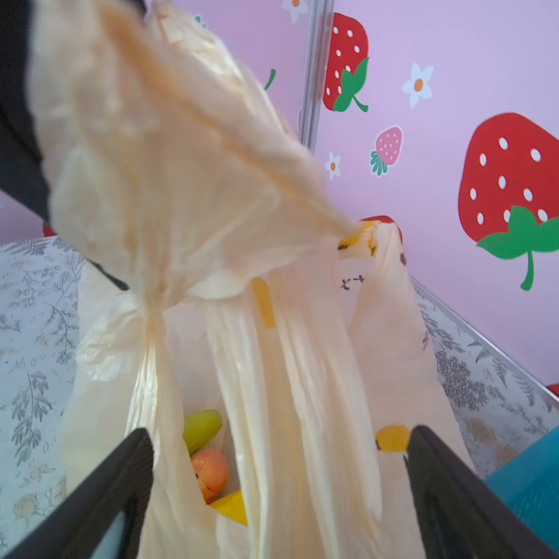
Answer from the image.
fingertip distance (the red-orange strawberry at (212, 472)): 24.5 cm
